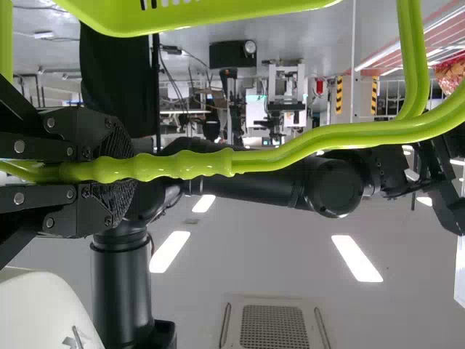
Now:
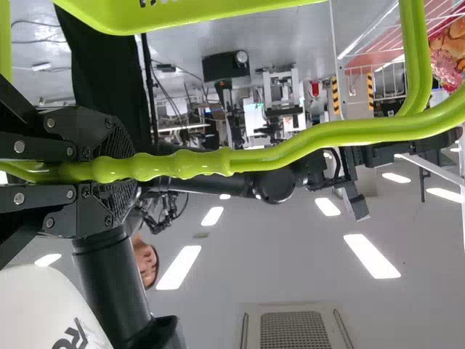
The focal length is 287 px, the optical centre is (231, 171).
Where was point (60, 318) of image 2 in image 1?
[59, 326]
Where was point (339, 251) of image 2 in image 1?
[326, 250]
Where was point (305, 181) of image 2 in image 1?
moved
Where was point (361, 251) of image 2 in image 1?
[347, 253]
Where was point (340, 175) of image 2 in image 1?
moved
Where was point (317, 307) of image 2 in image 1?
[298, 304]
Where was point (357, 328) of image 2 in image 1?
[336, 327]
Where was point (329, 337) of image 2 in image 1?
[308, 334]
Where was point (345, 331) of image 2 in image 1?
[324, 329]
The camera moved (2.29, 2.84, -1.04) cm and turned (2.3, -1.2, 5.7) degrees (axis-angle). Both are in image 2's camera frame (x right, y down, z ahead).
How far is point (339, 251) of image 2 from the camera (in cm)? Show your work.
Same point in image 1: (326, 250)
Lens distortion: small
Corrected for the turn = (326, 250) rotated by (-2.3, 1.2, -5.7) degrees = (342, 253)
Shift in x = 342 - 339 = 3 px, too small to triangulate
Estimated depth: about 341.7 cm
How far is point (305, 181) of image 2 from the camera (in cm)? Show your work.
Same point in image 1: it moved, so can't triangulate
Estimated depth: about 51.1 cm
